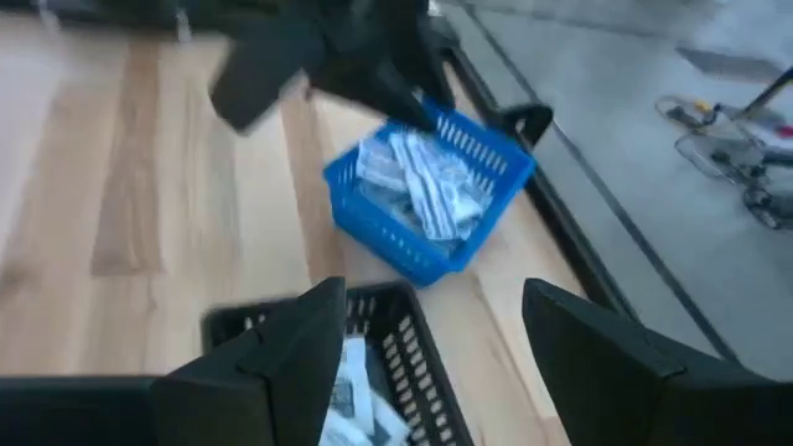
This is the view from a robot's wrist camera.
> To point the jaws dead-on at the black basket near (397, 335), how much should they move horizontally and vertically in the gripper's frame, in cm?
1.0 to the left / 8.9 down
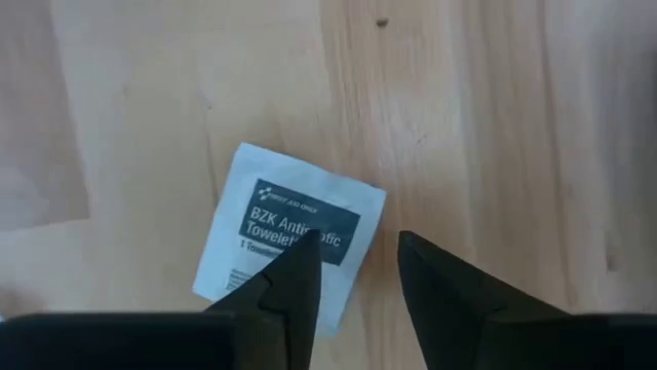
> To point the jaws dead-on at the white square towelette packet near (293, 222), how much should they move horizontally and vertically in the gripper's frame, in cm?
2.3 to the left / 0.4 up
